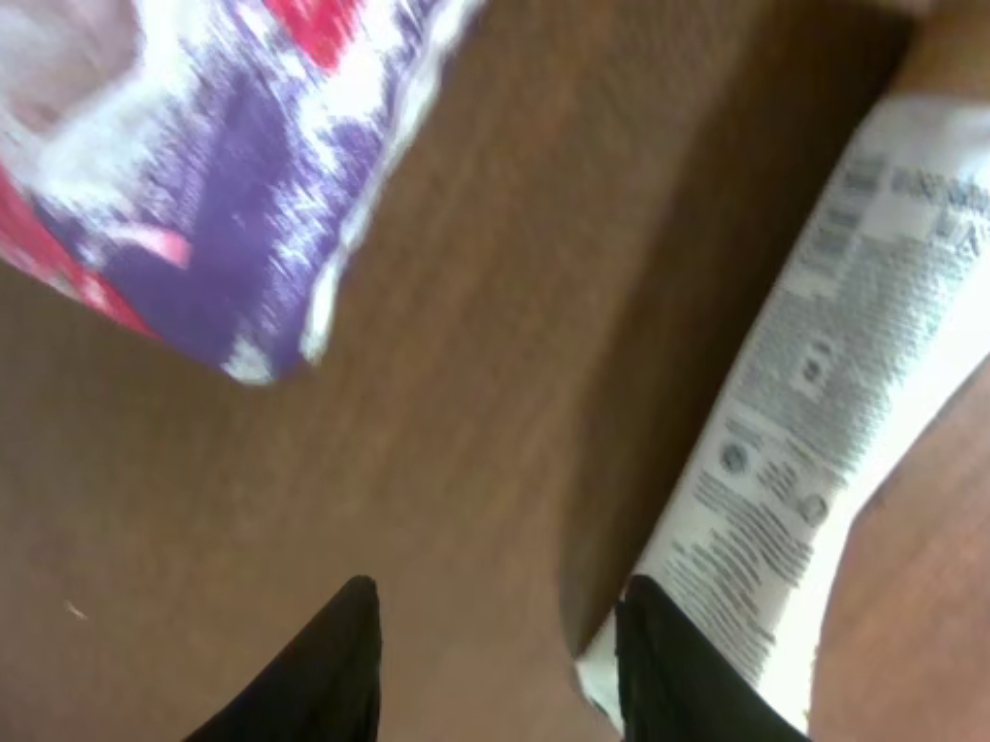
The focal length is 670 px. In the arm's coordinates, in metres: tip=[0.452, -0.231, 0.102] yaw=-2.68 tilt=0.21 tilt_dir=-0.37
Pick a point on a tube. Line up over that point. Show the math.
Tube: pixel (972, 192)
Going straight down, the gripper lands at: (542, 389)
Offset right in the picture ≈ 0.082 m
Offset up in the picture ≈ 0.057 m
Picture right, in the arm's axes = (cos(yaw), sin(yaw)) = (cos(-2.68), sin(-2.68)) = (-0.895, -0.445)
Picture up, in the arm's axes = (-sin(yaw), cos(yaw)) = (0.445, -0.895)
Move = offset right × picture right + offset up × picture up = 0.082 × (-0.895, -0.445) + 0.057 × (0.445, -0.895) = (-0.048, -0.088) m
New position = tip + move = (0.452, -0.231) + (-0.048, -0.088) = (0.404, -0.319) m
Length of the move = √((-0.048)² + (-0.088)²) = 0.100 m
Lined up before moving (within 0.02 m)? 0.100 ≥ 0.02, so no
